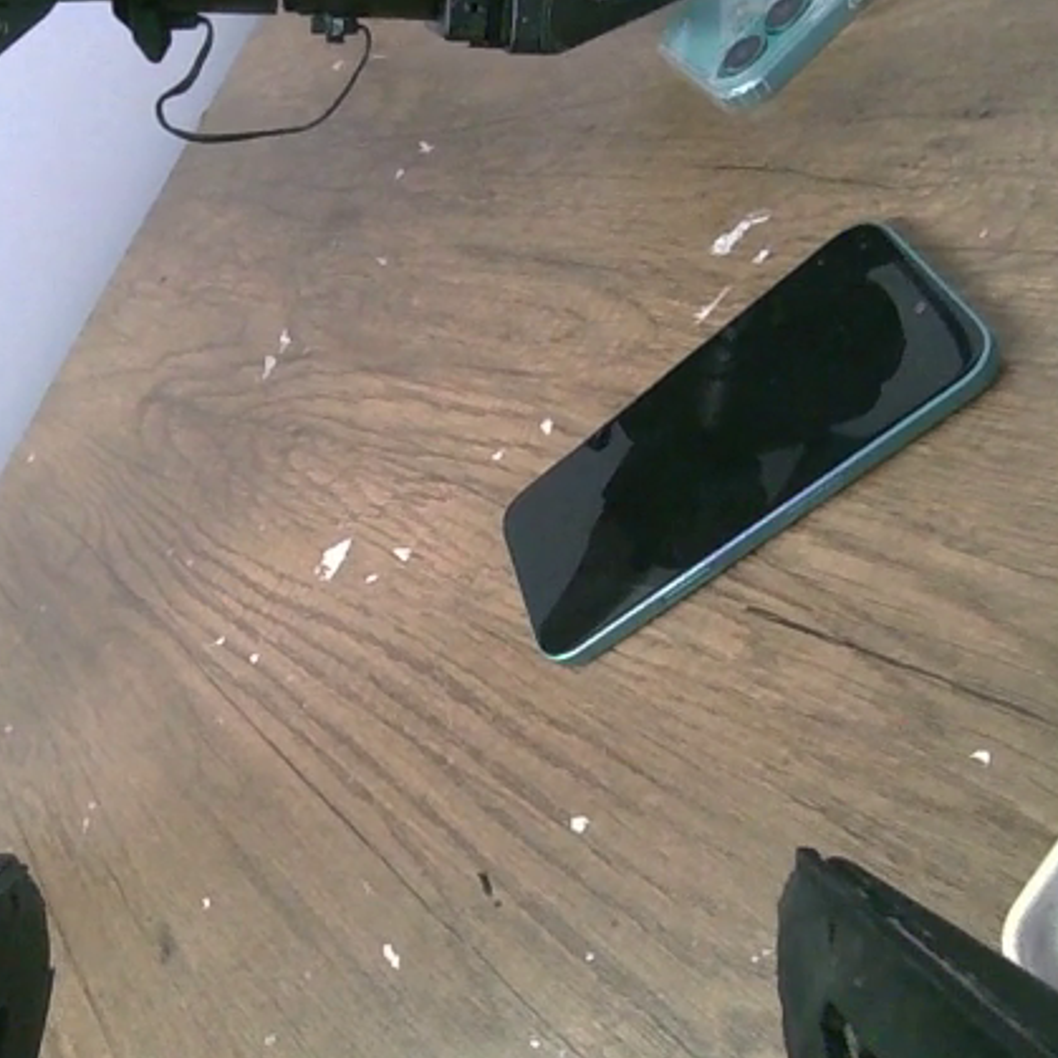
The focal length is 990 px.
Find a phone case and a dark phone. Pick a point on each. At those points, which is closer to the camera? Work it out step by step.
Phone case: at (743, 34), depth: about 34.8 cm
Dark phone: at (862, 349), depth: about 26.3 cm
Comparison: 26.3 < 34.8
Closer to the camera: dark phone
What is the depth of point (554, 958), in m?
0.27
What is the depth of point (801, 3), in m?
0.33
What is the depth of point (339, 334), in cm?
49.4
